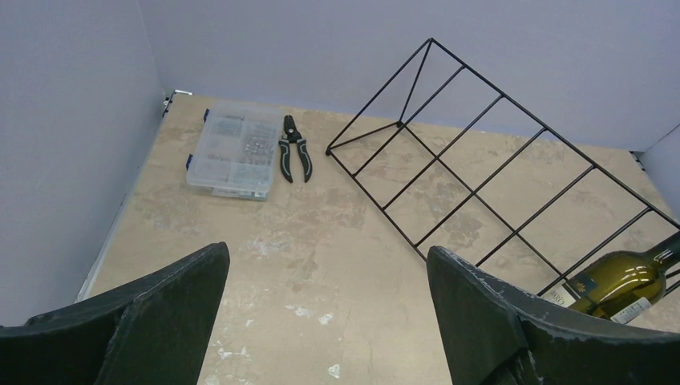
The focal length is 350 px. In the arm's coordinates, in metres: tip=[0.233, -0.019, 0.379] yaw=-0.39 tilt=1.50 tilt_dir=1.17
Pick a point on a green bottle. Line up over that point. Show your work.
Green bottle: pixel (617, 288)
Spot straight below the gripper: below the picture
Error right in the picture ≈ 0.383 m
Error up in the picture ≈ 0.098 m
Picture right, in the arm's axes = (cos(yaw), sin(yaw)) = (cos(-0.39), sin(-0.39)) = (0.925, -0.380)
Picture up, in the arm's axes = (-sin(yaw), cos(yaw)) = (0.380, 0.925)
Move = error right · picture right + error up · picture up = 0.383 · (0.925, -0.380) + 0.098 · (0.380, 0.925) = (0.392, -0.055) m
Target = tip + move = (0.233, -0.019) + (0.392, -0.055) = (0.625, -0.074) m
Distance to move = √(0.392² + (-0.055)²) = 0.396 m
Lined up already (within 0.02 m)? 0.396 ≥ 0.02, so no
